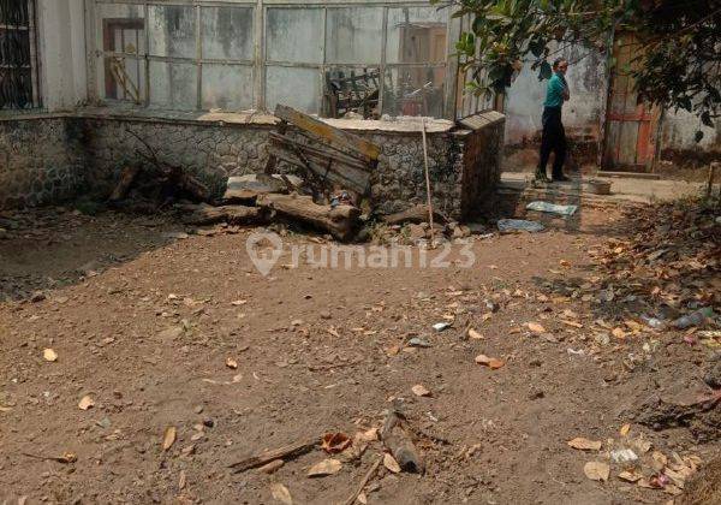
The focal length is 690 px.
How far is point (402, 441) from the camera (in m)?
3.896
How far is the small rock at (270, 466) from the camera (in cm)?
385.0
